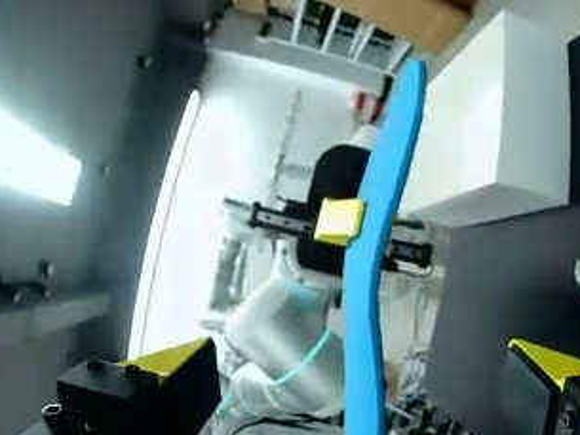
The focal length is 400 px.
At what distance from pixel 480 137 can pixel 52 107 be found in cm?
375.2

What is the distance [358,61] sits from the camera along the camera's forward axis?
478.7 cm

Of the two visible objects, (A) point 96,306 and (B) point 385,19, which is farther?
(A) point 96,306

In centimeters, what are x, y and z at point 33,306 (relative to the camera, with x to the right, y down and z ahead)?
(-228.4, 77.3, 295.1)

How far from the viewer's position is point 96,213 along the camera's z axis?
4.704m

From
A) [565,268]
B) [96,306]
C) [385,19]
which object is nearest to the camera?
[565,268]

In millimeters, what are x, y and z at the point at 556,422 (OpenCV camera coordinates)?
(58, 48, 68)

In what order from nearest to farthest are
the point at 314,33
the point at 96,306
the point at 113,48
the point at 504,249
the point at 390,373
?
1. the point at 504,249
2. the point at 390,373
3. the point at 113,48
4. the point at 96,306
5. the point at 314,33

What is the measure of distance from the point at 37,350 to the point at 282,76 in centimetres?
446.7

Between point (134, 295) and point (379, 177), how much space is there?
5203mm

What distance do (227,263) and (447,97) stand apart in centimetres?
126.8

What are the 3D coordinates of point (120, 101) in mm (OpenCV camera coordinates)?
(-2168, -1402, 4603)

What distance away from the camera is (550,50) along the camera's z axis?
1.708 ft

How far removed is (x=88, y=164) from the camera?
4246 millimetres

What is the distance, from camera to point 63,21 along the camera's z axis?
2817 mm

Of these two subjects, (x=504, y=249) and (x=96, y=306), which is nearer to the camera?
(x=504, y=249)

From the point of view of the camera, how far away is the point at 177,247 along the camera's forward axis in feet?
16.166

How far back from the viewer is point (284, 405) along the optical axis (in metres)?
0.496

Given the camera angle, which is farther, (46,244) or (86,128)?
(86,128)

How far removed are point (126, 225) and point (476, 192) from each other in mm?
4976

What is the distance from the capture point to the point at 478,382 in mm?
619

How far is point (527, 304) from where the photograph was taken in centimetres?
53.9

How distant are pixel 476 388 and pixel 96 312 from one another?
15.706 ft
